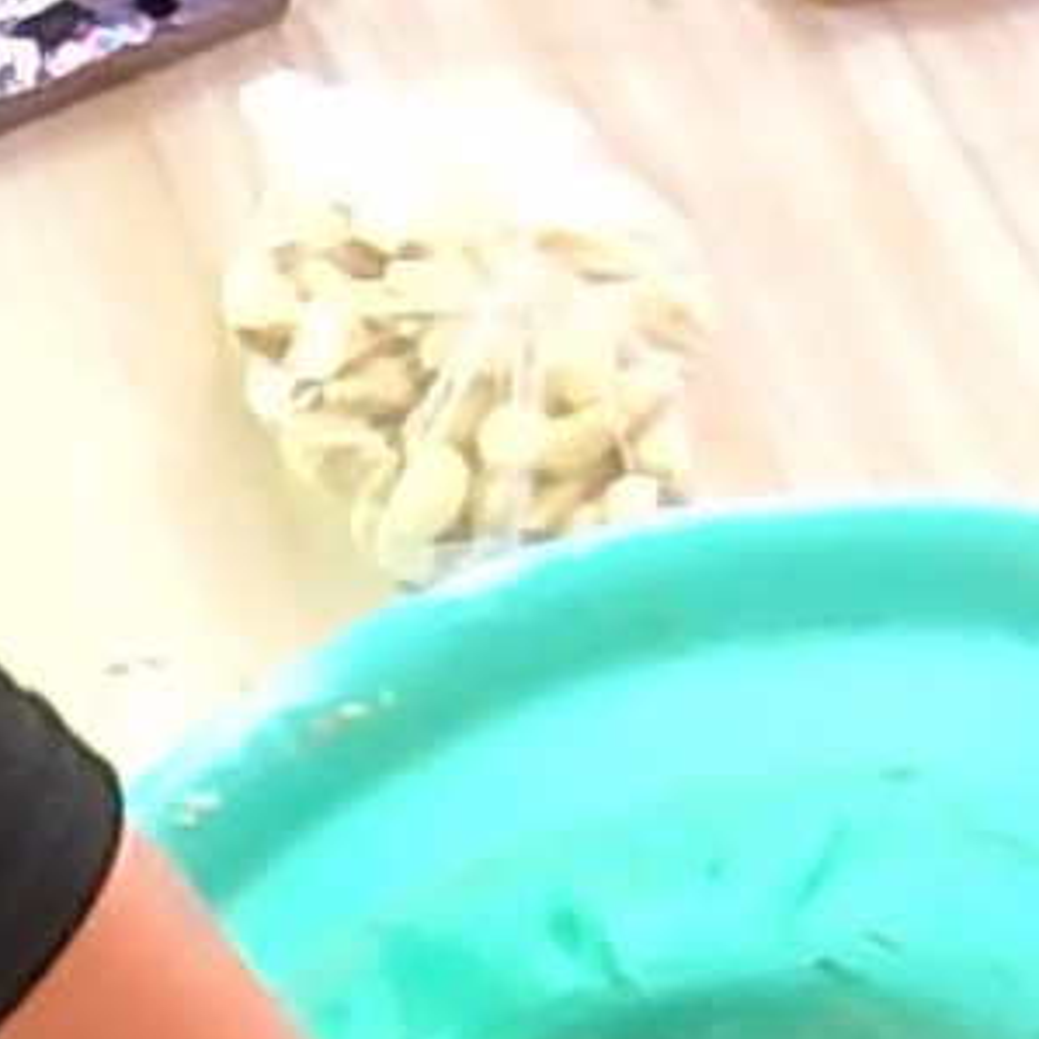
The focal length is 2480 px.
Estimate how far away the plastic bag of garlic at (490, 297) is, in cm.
68.8
